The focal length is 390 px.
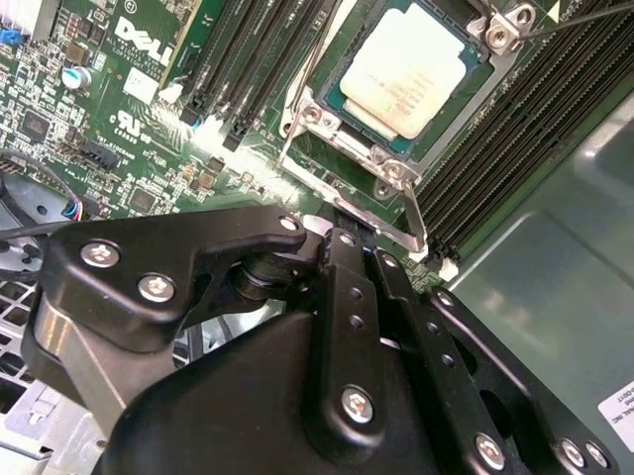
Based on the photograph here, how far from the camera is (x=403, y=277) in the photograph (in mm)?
125

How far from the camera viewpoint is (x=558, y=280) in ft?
0.53

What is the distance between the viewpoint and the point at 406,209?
20.2 centimetres

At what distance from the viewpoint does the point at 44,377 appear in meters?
0.08

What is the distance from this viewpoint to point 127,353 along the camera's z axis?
6.7 centimetres

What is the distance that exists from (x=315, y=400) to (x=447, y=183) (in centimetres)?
15.8

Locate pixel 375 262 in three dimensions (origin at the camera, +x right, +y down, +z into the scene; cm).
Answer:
(2.0, 0.9, 12.9)

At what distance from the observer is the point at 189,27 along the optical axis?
5.45 inches

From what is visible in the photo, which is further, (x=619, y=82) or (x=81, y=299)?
(x=619, y=82)

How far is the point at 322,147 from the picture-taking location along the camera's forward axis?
0.628 ft

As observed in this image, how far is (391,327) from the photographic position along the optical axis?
101 millimetres

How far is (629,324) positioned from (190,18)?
0.600 ft

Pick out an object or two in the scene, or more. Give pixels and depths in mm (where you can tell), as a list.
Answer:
- thin wire lever (288,139)
- cpu (411,67): 166 mm

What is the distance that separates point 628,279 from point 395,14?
133mm

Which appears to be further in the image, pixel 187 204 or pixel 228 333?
pixel 228 333

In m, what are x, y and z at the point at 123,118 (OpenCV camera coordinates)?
(-0.092, -0.056, 0.186)

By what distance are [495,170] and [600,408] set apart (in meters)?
0.11

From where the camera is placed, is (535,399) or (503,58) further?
(503,58)
